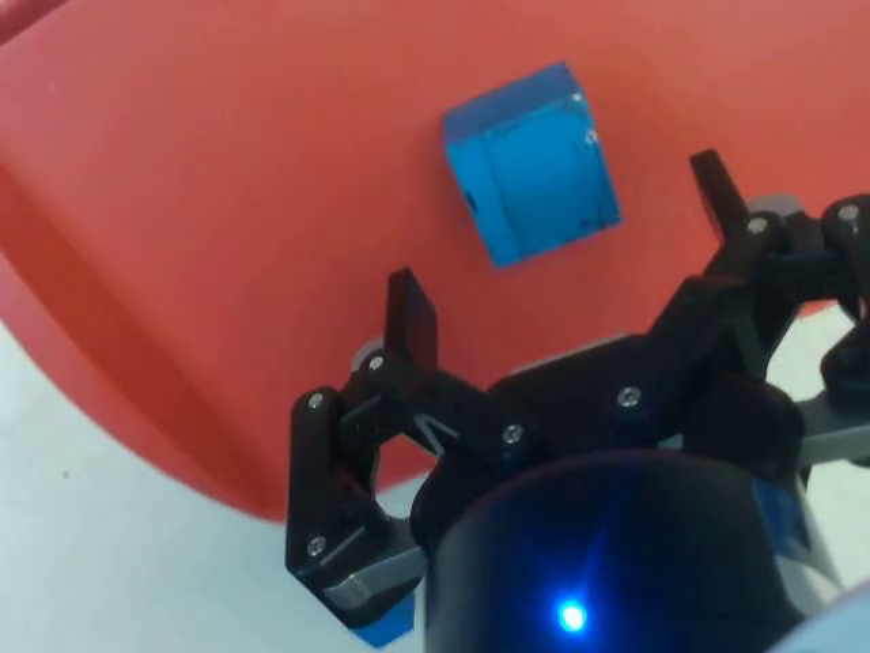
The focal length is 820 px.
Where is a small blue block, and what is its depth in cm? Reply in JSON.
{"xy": [524, 150], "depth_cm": 27.7}
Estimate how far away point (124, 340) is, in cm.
36.2
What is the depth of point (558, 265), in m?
0.352
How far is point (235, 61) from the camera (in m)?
0.309
